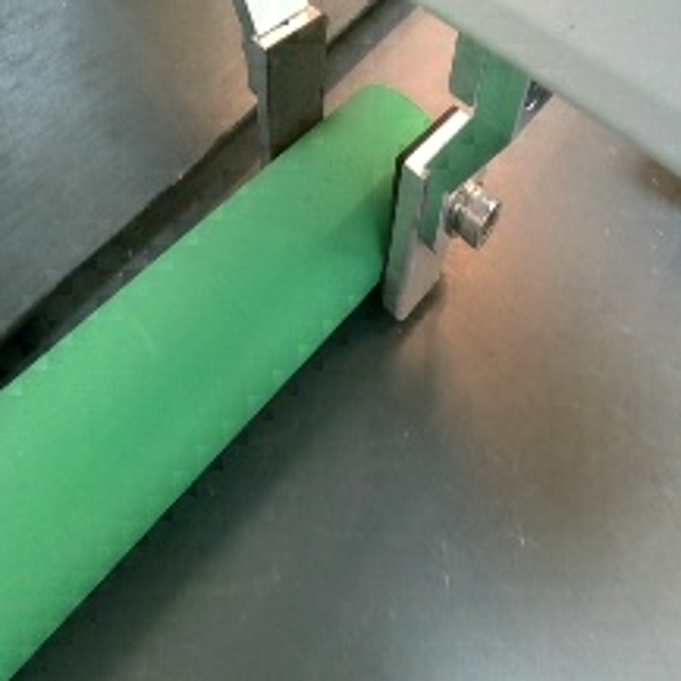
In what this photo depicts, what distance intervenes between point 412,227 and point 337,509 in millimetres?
57

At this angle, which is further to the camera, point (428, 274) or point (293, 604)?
point (428, 274)

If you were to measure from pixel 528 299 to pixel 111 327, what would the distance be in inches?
4.52

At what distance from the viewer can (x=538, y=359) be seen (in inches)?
5.39

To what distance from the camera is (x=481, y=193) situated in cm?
12.5

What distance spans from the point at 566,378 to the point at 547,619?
49mm

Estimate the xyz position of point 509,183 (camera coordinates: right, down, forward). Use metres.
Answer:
(0.058, -0.041, 0.171)

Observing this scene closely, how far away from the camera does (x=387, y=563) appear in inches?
4.43

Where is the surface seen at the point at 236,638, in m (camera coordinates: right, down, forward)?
(-0.022, 0.048, 0.106)

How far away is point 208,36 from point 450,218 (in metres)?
0.106

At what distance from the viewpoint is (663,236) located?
0.157 meters

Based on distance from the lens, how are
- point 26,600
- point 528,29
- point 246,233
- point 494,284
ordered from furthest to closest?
point 494,284, point 246,233, point 26,600, point 528,29

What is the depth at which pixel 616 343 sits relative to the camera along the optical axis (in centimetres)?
13.8

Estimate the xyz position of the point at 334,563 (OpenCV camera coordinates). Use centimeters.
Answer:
(-0.2, 3.8, 11.3)

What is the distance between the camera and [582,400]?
0.428 ft

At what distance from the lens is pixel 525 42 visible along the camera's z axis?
0.209 ft

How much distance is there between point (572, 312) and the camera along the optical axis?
144 mm

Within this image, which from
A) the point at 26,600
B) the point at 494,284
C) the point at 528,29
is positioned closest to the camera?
the point at 528,29

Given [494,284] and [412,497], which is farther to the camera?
[494,284]

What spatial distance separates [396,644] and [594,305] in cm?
9.2

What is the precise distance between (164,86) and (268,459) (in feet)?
0.343

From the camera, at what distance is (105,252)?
155 mm

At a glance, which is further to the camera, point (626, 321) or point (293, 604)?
point (626, 321)
